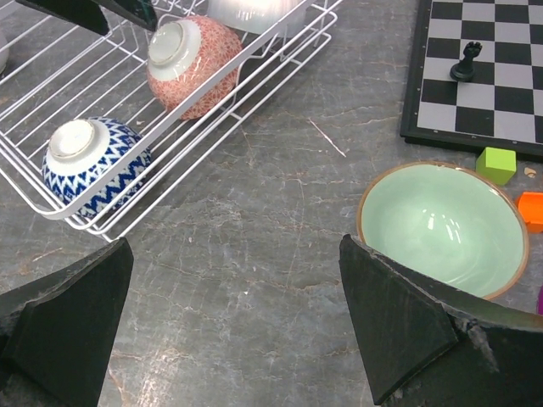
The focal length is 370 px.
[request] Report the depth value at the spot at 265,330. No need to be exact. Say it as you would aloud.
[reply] Three hundred nineteen millimetres.
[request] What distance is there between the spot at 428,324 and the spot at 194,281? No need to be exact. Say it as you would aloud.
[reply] Two hundred eighty-six millimetres.
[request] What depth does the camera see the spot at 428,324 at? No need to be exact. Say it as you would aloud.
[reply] Eighty-three millimetres.
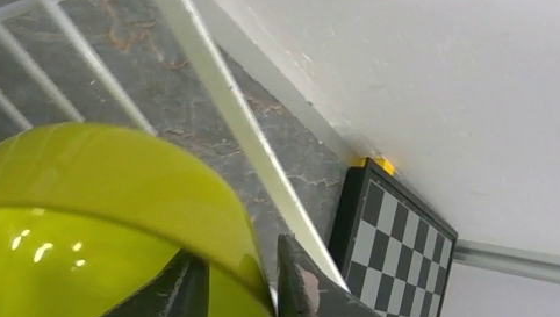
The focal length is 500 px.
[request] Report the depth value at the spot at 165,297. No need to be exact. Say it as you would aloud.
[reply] Ninety-four millimetres.
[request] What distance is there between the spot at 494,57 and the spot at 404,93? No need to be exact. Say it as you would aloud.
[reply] Seventy-six millimetres.
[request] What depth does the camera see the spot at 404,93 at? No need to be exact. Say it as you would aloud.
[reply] Three hundred sixty-one millimetres.
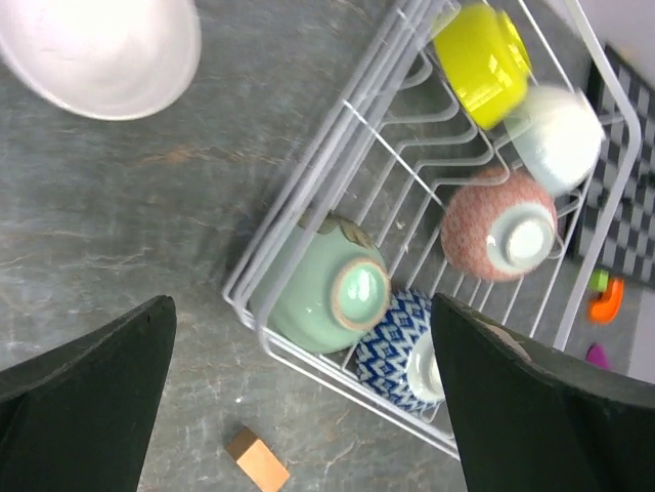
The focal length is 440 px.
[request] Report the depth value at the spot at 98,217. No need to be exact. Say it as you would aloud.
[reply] Two hundred ninety-three millimetres.
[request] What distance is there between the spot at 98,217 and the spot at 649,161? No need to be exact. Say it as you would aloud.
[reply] Eight hundred twenty-two millimetres.
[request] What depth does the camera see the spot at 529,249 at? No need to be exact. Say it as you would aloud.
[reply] Four hundred nine millimetres.
